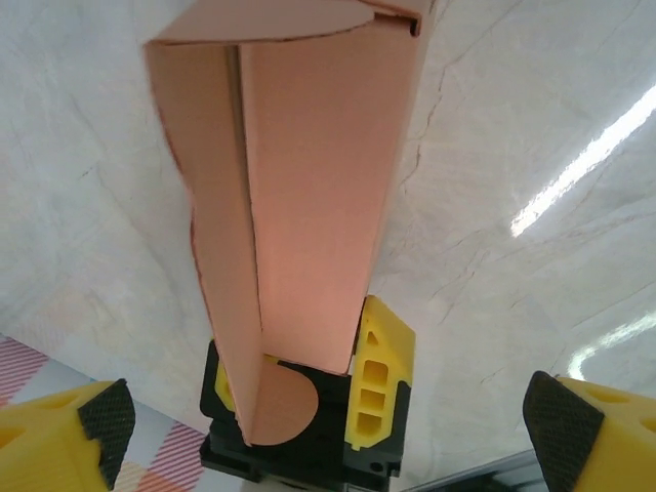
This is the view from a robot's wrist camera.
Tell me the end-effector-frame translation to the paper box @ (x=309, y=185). Left 0.6 centimetres, up 3.9 centimetres and forward 3.9 centimetres.
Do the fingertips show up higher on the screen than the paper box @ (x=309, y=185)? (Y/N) N.
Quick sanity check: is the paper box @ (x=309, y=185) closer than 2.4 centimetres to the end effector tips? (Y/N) N.
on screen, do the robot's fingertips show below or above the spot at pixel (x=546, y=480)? Above.
